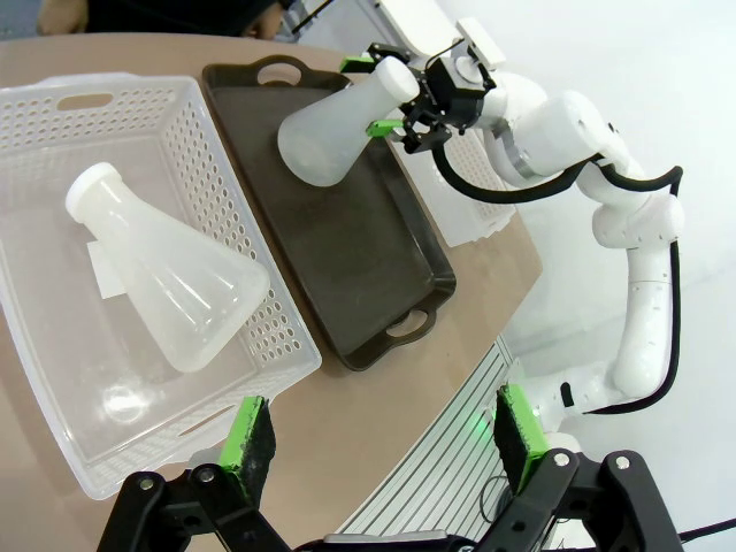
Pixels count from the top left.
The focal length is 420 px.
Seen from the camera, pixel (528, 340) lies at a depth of 178 cm.
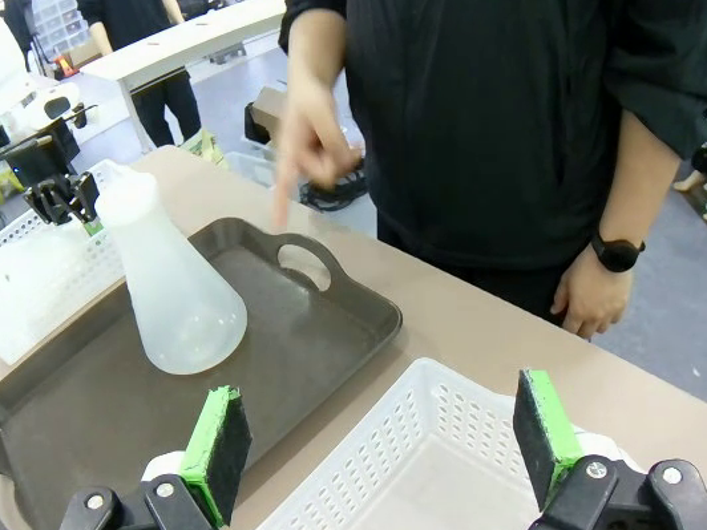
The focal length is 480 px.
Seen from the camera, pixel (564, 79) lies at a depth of 37 cm.
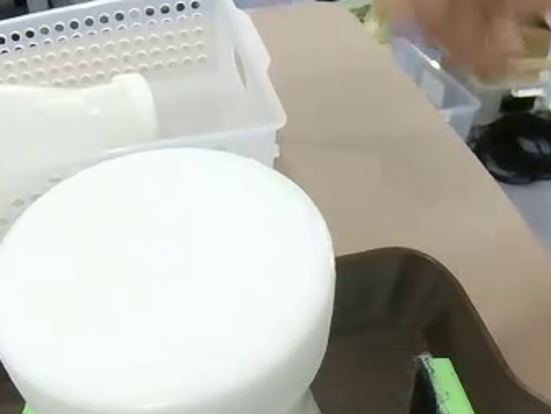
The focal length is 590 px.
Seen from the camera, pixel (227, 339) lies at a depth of 7 cm.
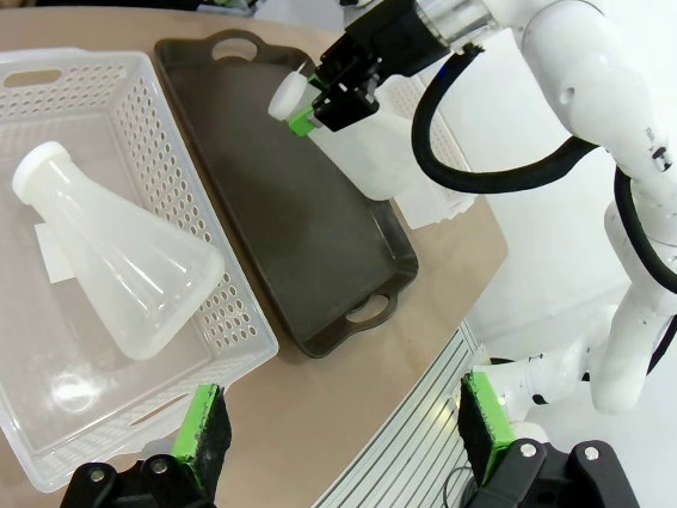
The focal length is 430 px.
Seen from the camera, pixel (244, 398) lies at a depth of 37 cm.
